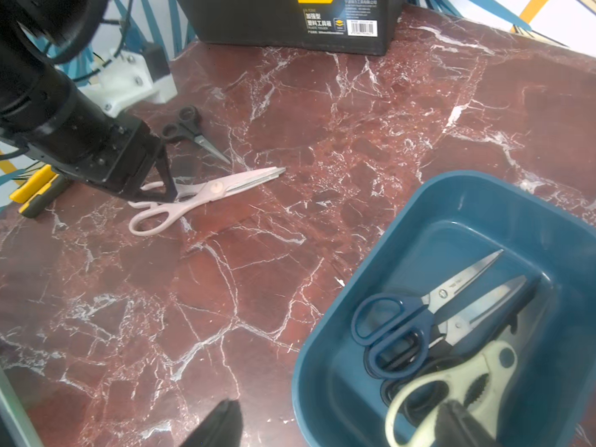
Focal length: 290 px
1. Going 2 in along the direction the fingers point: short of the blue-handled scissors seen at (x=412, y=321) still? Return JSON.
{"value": true}
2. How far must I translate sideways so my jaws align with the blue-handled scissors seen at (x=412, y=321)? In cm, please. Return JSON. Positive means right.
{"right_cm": 6.4}
